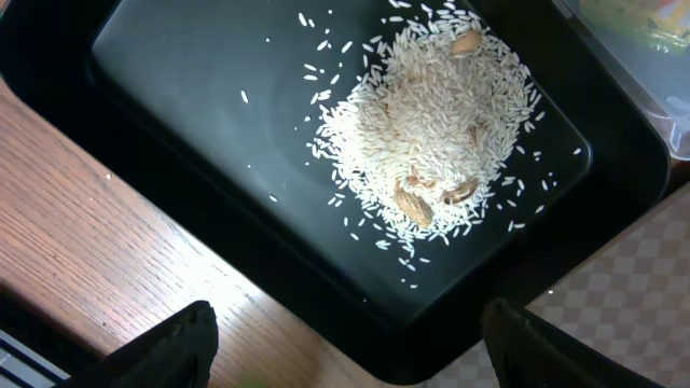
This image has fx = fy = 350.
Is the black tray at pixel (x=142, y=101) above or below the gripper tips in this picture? above
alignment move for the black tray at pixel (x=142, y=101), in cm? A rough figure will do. 11 centimetres left and 3 centimetres up
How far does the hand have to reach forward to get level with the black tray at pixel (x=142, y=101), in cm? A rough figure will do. 12 centimetres
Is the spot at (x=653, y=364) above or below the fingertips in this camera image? below
